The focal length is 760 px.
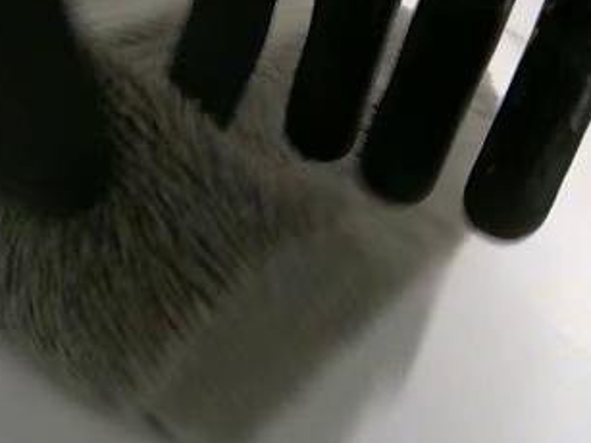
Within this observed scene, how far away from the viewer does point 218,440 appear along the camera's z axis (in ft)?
0.42

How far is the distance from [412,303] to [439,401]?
2.4 cm

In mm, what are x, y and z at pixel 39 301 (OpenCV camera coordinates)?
(-43, 14, 127)

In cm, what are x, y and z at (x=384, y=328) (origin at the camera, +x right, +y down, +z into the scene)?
(1.9, 2.3, 16.5)

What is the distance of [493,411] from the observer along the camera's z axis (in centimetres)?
16.8

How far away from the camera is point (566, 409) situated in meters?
0.18

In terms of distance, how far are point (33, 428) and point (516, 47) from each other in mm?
264

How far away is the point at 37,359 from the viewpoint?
0.12 metres

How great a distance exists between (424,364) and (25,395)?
0.09m

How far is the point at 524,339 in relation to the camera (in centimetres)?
19.2

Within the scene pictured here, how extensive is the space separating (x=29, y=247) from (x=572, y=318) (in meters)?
0.15

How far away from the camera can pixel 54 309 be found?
0.13m

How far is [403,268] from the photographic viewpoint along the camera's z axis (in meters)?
0.18

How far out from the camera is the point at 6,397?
4.56 inches

